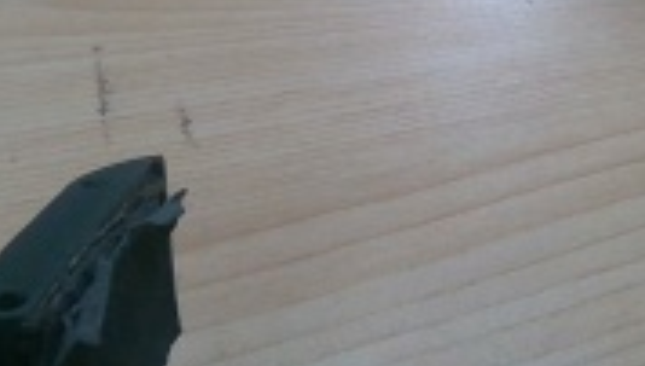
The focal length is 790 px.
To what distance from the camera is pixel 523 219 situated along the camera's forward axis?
0.200m

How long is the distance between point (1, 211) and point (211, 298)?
0.192ft

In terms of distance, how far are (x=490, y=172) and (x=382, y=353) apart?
0.205 feet

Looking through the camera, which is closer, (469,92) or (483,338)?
(483,338)

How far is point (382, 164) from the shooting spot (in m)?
0.211

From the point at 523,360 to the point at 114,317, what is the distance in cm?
11.7

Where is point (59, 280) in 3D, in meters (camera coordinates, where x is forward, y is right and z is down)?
(0.073, -0.024, 0.009)

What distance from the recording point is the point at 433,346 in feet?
0.579

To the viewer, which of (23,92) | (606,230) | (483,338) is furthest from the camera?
(23,92)

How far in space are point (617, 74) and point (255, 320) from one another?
0.138 metres

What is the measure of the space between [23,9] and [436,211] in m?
0.145

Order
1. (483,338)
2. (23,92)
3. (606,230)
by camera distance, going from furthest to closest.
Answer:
1. (23,92)
2. (606,230)
3. (483,338)

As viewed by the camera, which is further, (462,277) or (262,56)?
(262,56)

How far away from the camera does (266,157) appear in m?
0.211

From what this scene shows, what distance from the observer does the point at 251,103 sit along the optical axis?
0.224 meters

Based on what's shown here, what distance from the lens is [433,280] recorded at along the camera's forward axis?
18.8 cm

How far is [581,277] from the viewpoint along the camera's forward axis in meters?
0.190

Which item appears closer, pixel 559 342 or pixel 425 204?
pixel 559 342

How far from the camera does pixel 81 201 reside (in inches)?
3.47

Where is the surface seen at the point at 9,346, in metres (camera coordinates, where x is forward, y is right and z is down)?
(0.067, -0.026, 0.014)

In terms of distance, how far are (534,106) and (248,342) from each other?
11.0cm

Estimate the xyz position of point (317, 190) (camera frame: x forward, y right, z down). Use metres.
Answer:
(0.204, -0.001, 0.002)

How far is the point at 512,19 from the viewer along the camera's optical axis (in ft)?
0.833
